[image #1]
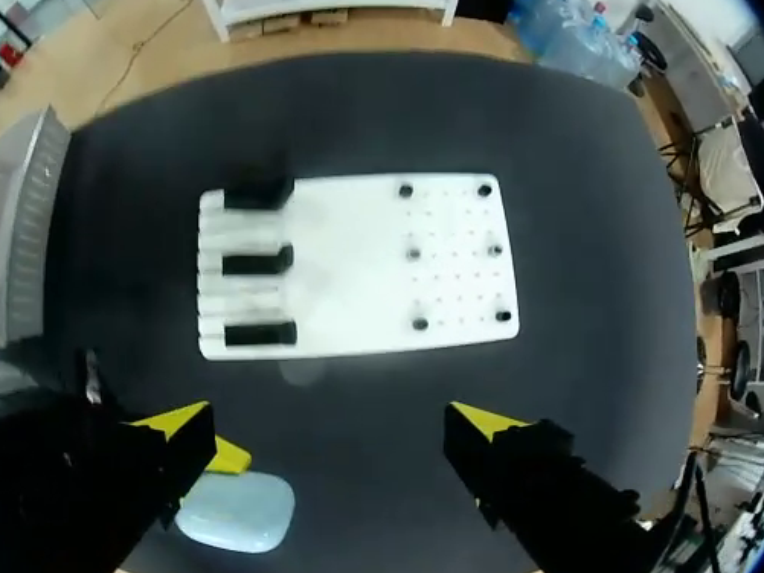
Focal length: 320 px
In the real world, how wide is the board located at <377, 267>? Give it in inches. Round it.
6
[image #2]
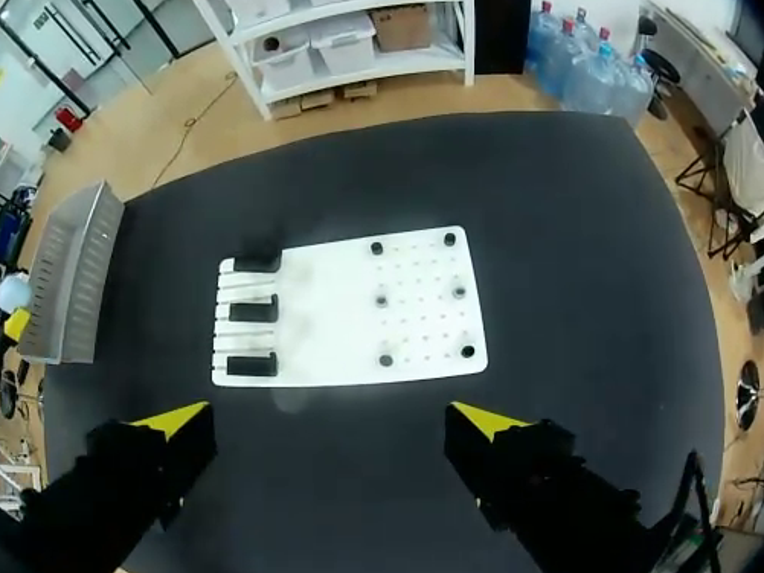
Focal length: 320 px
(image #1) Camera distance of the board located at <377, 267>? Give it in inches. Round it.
11
